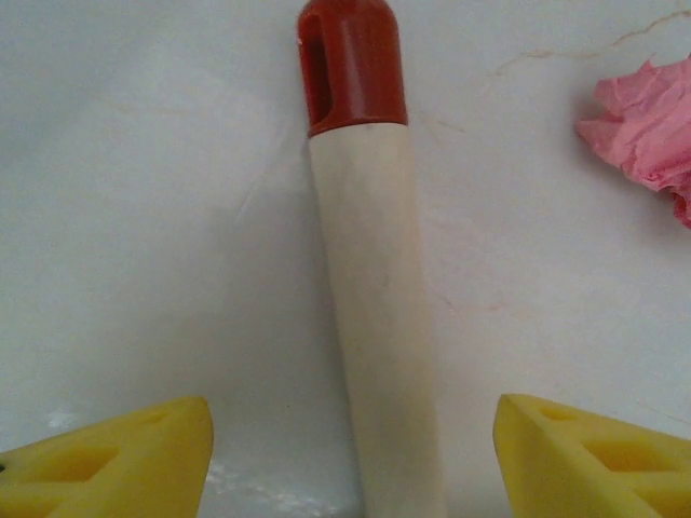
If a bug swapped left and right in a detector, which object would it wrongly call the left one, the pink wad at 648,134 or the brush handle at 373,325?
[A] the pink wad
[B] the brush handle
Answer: A
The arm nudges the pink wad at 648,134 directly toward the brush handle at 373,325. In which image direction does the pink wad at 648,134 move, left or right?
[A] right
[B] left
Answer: B
